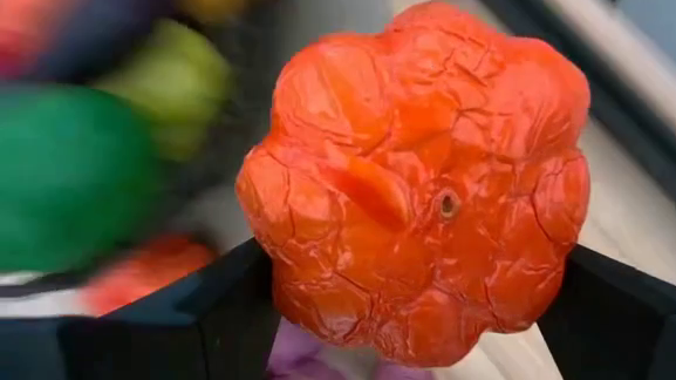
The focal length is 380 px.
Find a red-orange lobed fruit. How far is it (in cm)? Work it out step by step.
Location: (423, 181)
Edges: (354, 345), (480, 21)
Apparent span = √((480 − 354)² + (345 − 21)²) = 348 px
True span ≈ 7.1 cm
Distance = focal length × true span / apparent span = 380 × 7.1 / 348 = 7.8 cm
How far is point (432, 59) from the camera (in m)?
0.071
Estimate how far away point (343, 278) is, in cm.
7.5
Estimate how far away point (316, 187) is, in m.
0.072
